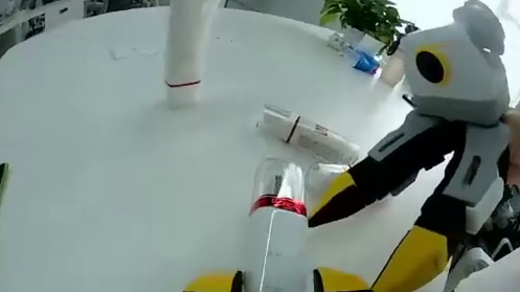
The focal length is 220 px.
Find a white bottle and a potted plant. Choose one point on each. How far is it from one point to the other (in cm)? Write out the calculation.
White bottle: pixel (293, 129), depth: about 24.1 cm
Potted plant: pixel (365, 12), depth: about 65.7 cm
Difference across the image: about 67.1 cm
Depth difference = 65.7 - 24.1 = 41.6 cm
Total distance = sqrt(difference across the image^2 + depth difference^2) = sqrt(67.1^2 + 41.6^2) = 78.9 cm
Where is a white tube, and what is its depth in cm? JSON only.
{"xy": [198, 1], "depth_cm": 15.5}
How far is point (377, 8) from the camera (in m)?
0.63
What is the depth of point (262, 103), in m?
0.30
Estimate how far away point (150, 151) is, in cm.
18.5
